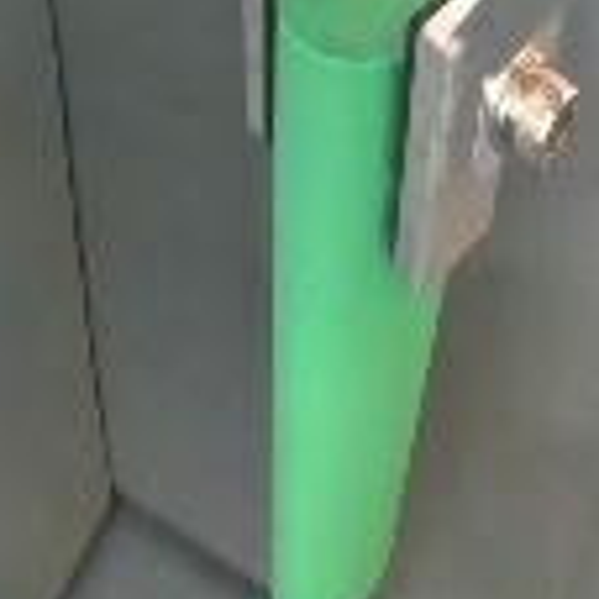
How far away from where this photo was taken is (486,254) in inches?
11.36

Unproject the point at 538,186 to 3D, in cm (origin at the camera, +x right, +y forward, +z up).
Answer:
(8.2, 28.3, 2.9)

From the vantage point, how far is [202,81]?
328 mm

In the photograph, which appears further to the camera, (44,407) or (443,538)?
(44,407)

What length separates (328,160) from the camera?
0.442 feet

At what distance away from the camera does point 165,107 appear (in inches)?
13.11

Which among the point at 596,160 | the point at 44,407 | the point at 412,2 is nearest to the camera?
the point at 412,2

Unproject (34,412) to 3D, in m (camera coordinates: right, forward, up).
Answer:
(-0.103, 0.321, -0.033)

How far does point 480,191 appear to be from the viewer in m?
0.127

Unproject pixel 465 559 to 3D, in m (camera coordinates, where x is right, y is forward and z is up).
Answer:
(0.059, 0.290, -0.070)

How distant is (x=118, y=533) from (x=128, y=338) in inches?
2.42

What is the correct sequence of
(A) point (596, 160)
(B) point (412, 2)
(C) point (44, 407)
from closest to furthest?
(B) point (412, 2), (A) point (596, 160), (C) point (44, 407)

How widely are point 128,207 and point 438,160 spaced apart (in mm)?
237

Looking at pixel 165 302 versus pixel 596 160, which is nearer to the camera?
pixel 596 160

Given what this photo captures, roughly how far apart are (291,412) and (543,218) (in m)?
0.135

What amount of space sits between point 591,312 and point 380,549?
0.104 m

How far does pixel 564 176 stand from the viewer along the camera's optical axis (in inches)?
11.01

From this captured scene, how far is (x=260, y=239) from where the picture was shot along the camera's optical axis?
0.319 meters

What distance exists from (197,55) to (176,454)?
0.392 feet

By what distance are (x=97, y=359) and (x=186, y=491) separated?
5.6 centimetres

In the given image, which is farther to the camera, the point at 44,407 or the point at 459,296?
the point at 44,407

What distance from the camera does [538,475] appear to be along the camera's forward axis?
0.282 meters

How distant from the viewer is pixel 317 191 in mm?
139
